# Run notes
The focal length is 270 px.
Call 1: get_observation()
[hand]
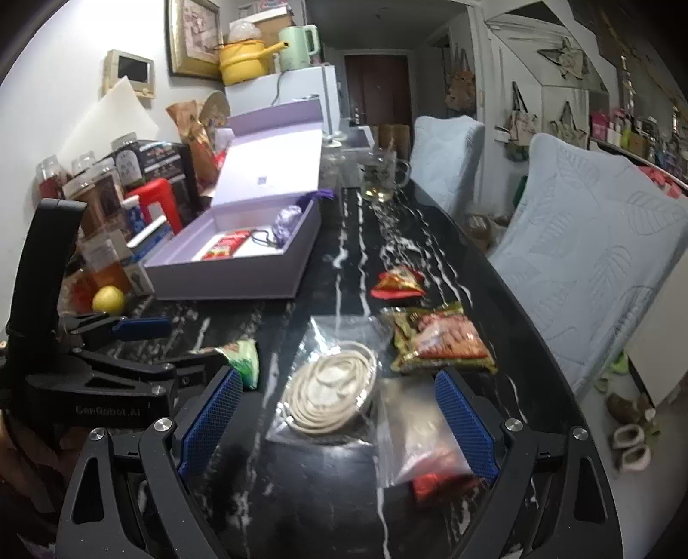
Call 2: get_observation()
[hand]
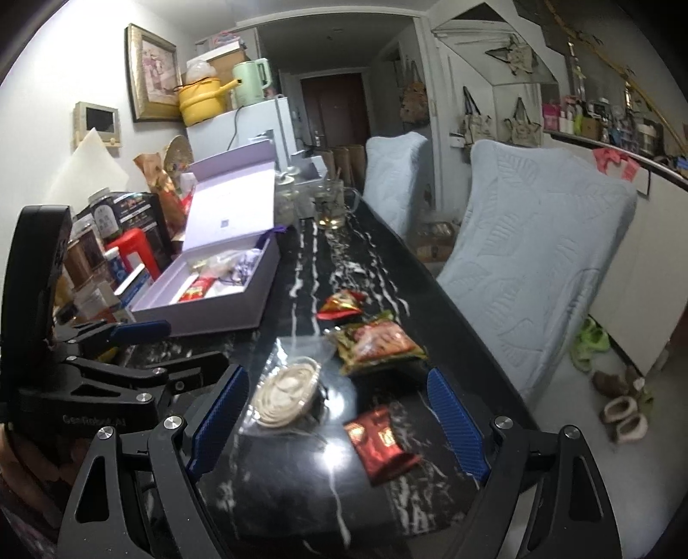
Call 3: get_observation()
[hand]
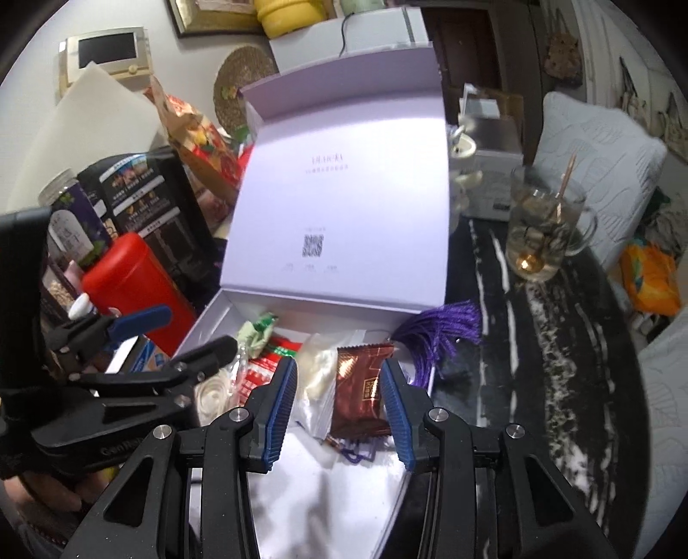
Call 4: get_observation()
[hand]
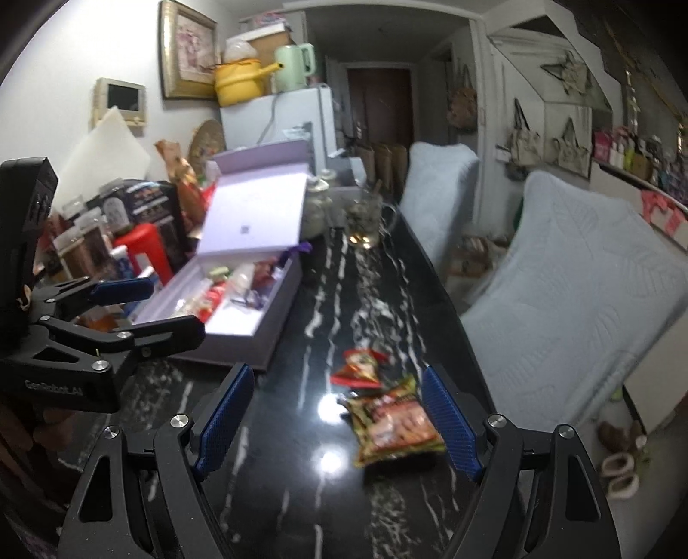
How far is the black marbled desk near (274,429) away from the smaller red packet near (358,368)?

Approximately 0.111 m.

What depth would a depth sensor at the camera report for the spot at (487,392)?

I'd say 0.257 m.

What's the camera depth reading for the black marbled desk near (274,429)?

0.247 m.

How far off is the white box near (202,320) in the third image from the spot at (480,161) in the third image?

The distance is about 0.381 m.

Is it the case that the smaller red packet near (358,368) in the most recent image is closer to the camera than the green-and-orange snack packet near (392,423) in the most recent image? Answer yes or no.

No.

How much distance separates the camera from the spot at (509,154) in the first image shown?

It's about 1.539 m away.

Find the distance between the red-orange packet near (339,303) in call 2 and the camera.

Maybe 0.308 m.

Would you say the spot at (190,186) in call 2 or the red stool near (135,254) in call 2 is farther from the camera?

The spot at (190,186) in call 2 is farther.

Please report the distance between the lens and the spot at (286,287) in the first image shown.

Maybe 0.300 m.

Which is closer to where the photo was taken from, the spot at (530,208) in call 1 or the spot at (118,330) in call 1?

Closer: the spot at (118,330) in call 1

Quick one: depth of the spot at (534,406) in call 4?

Close to 0.351 m.

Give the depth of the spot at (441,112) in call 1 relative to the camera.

Roughly 2.536 m.

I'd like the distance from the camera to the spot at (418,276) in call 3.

Its depth is about 0.189 m.

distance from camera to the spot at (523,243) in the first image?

Looks like 0.483 m.

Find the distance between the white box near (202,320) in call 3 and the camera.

Roughly 0.245 m from the viewpoint.

